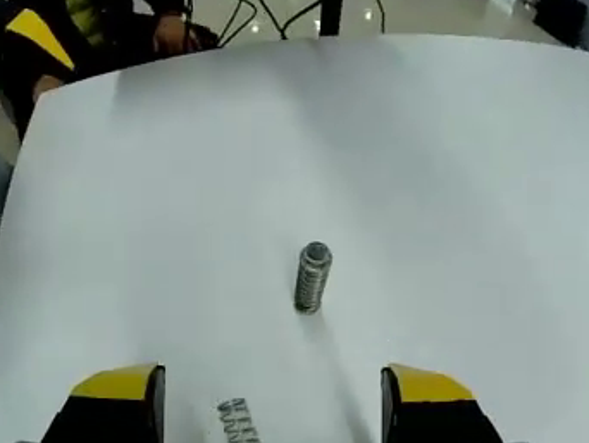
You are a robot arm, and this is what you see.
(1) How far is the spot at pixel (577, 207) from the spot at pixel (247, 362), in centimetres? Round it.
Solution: Approximately 33 centimetres
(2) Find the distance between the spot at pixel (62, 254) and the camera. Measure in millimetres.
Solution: Approximately 222 millimetres
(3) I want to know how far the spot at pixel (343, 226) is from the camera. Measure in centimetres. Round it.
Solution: Approximately 25 centimetres
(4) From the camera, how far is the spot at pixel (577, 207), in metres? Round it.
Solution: Approximately 0.28 metres
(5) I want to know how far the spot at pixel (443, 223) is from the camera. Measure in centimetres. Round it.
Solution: Approximately 26 centimetres
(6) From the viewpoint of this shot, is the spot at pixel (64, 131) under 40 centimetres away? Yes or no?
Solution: Yes
